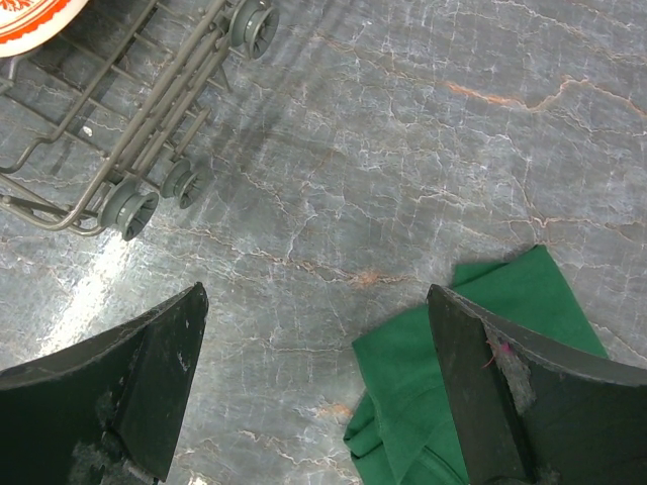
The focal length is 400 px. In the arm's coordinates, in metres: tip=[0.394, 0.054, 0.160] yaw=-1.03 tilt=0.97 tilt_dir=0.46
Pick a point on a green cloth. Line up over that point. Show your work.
Green cloth: pixel (400, 439)
Spot straight below the gripper: (295, 290)
Offset right in the picture ≈ 0.066 m
Offset up in the picture ≈ -0.098 m
Picture right, in the arm's axes = (cos(yaw), sin(yaw)) = (cos(-1.03), sin(-1.03)) = (0.515, -0.857)
Picture up, in the arm's axes = (-sin(yaw), cos(yaw)) = (0.857, 0.515)
Move = offset right × picture right + offset up × picture up = 0.066 × (0.515, -0.857) + (-0.098) × (0.857, 0.515) = (-0.050, -0.107) m
New position = tip + move = (0.394, 0.054) + (-0.050, -0.107) = (0.344, -0.053) m
Length of the move = √((-0.050)² + (-0.107)²) = 0.118 m
Lined up before moving (within 0.02 m)? 0.118 ≥ 0.02, so no
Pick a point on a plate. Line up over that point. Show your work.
Plate: pixel (30, 22)
Spot straight below the gripper: (295, 290)
Offset right in the picture ≈ -0.160 m
Offset up in the picture ≈ 0.161 m
Picture right, in the arm's axes = (cos(yaw), sin(yaw)) = (cos(-1.03), sin(-1.03)) = (0.515, -0.857)
Picture up, in the arm's axes = (-sin(yaw), cos(yaw)) = (0.857, 0.515)
Move = offset right × picture right + offset up × picture up = -0.160 × (0.515, -0.857) + 0.161 × (0.857, 0.515) = (0.056, 0.220) m
New position = tip + move = (0.394, 0.054) + (0.056, 0.220) = (0.450, 0.274) m
Length of the move = √(0.056² + 0.220²) = 0.227 m
Lined up before moving (within 0.02 m)? 0.227 ≥ 0.02, so no
